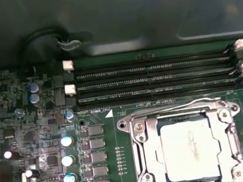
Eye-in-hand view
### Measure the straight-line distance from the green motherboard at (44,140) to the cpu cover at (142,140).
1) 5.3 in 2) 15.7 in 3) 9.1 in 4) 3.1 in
4

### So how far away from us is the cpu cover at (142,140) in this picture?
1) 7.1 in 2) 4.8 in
1

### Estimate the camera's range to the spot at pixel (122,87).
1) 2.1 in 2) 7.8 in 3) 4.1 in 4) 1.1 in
2

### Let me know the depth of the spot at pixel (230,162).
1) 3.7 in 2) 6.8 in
2

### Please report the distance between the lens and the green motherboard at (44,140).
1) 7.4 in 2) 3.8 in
1

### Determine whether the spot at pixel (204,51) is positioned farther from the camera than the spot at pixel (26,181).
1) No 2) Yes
2

